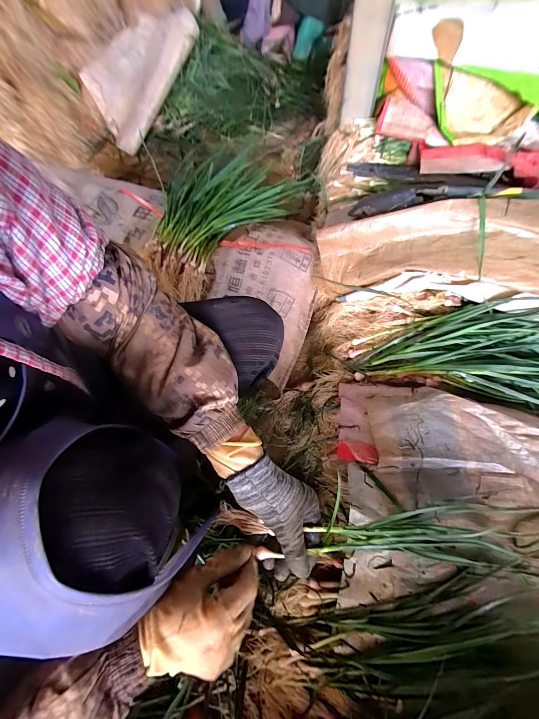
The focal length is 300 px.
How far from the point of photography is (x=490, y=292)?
578 millimetres

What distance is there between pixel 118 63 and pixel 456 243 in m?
1.478

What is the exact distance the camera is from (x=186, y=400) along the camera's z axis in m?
0.327

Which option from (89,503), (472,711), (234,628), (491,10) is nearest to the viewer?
(89,503)

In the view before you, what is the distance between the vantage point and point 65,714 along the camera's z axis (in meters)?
0.238

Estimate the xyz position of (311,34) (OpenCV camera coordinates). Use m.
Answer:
(0.202, -1.572, 1.476)

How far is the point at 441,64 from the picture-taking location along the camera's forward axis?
0.659 m

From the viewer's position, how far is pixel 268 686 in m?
0.413

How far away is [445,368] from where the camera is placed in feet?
1.937

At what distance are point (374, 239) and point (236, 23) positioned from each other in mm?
1493

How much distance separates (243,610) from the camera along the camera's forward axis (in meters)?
0.294

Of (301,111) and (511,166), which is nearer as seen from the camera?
(511,166)

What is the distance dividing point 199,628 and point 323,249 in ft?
2.095

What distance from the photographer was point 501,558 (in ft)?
1.354

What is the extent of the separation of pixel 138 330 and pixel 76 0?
1505 mm

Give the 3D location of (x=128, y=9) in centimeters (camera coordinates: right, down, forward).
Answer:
(-57.7, -142.5, 124.3)

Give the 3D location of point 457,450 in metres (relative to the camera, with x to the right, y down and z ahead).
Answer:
(0.299, 0.146, 0.487)

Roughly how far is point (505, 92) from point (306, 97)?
1.023 meters

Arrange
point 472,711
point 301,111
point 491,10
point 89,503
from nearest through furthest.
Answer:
point 89,503 < point 472,711 < point 491,10 < point 301,111

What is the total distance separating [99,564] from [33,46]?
1579 mm

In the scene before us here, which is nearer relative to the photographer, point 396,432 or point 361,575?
point 361,575

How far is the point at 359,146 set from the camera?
793 mm

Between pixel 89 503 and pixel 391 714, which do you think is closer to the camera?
pixel 89 503
